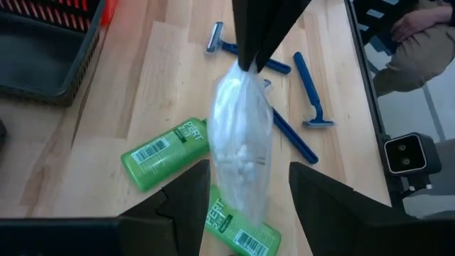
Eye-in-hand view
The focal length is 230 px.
Q: If the black bin at pixel <50, 28> were slid sideways to the farther side edge of the photo, which edge would it reach, left or right?
A. left
B. right
A: B
Q: Dragging the black bin at pixel <50, 28> to the right in the image: toward the centre or away from the centre?
A. away from the centre
B. toward the centre
A: B
